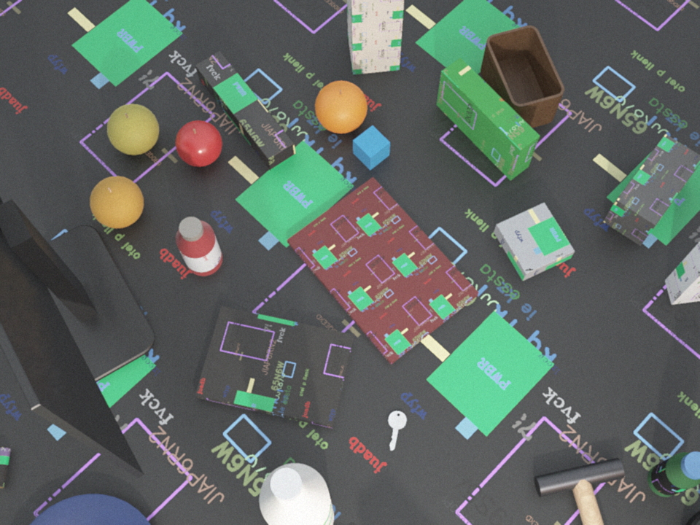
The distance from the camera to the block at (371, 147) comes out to 1.31 meters.
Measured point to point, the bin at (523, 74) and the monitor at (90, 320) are 0.74 meters apart.
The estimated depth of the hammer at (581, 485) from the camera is 1.14 meters.
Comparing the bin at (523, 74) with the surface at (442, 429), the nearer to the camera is the surface at (442, 429).
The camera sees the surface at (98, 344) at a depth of 1.23 meters.
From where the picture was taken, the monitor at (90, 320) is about 1.25 meters away.
